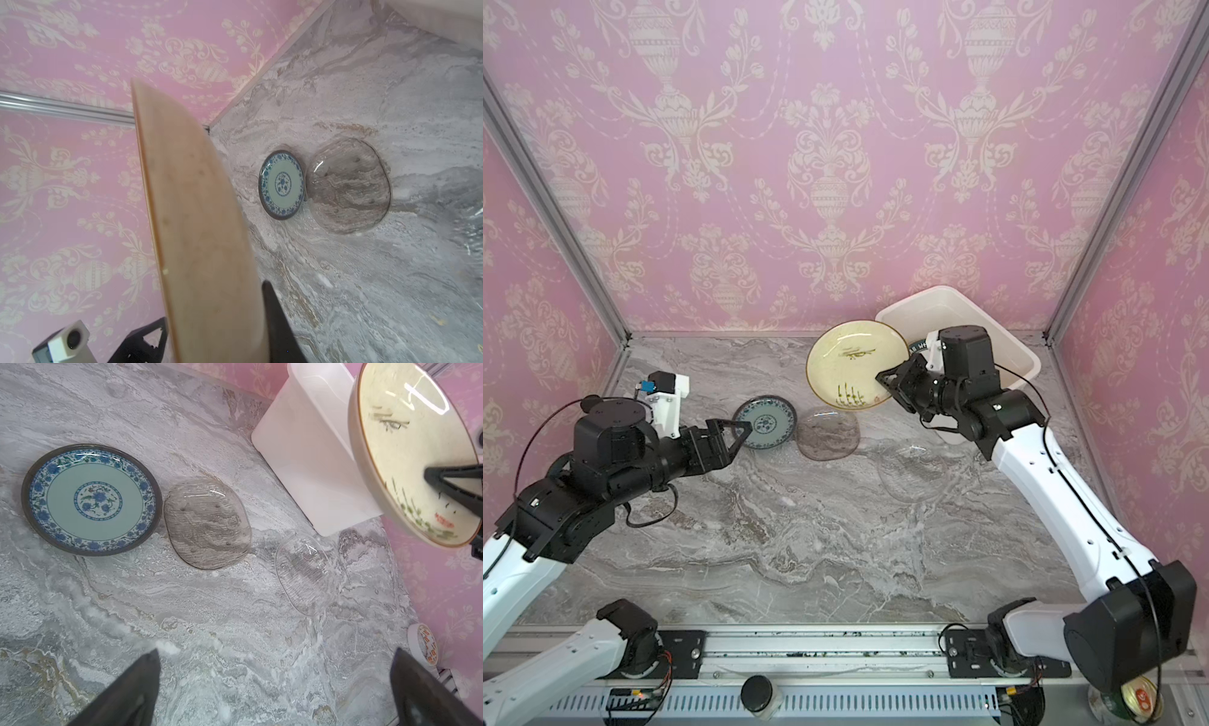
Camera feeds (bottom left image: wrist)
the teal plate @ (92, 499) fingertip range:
356 millimeters.
